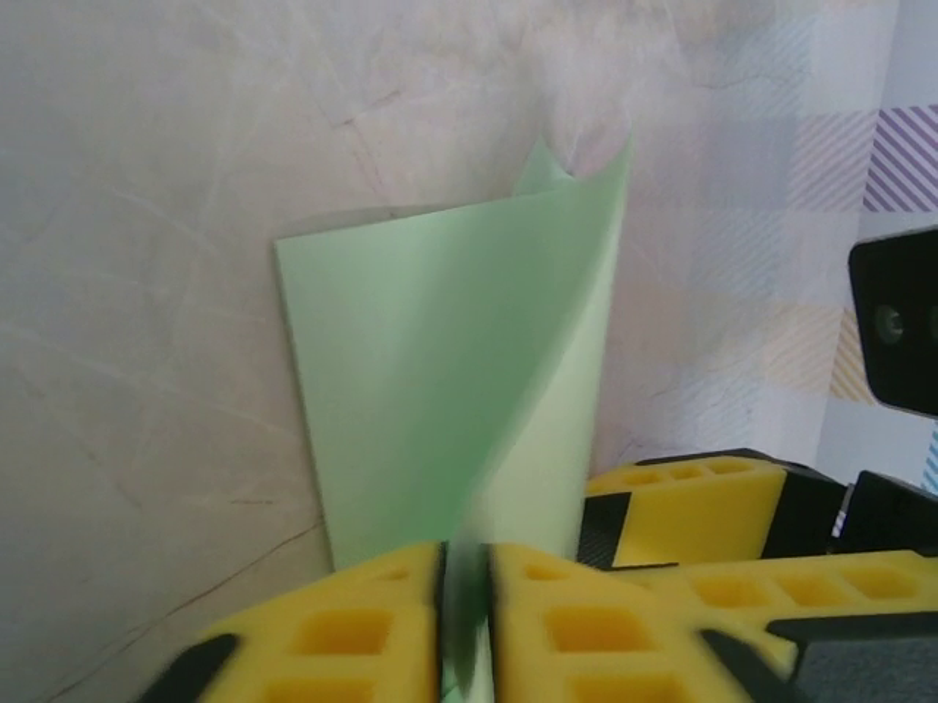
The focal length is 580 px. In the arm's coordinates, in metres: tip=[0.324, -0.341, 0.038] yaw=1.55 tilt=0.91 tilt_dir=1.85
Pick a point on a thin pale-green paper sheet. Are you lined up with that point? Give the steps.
Thin pale-green paper sheet: pixel (441, 381)
Going straight down, the gripper lands at: (410, 545)
Gap right in the picture: about 0.008 m
Gap up in the picture: about 0.027 m
Picture right, in the arm's axes = (cos(yaw), sin(yaw)) = (cos(1.55), sin(1.55)) = (0.021, 1.000)
Picture up, in the arm's axes = (-sin(yaw), cos(yaw)) = (-1.000, 0.021)
Move = gap right * picture right + gap up * picture up = 0.008 * (0.021, 1.000) + 0.027 * (-1.000, 0.021) = (-0.027, 0.009) m
Target = tip + move = (0.324, -0.341) + (-0.027, 0.009) = (0.297, -0.332) m
Length of the move = sqrt((-0.027)^2 + 0.009^2) = 0.028 m
Lined up (within 0.02 m)? 0.028 >= 0.02, so no
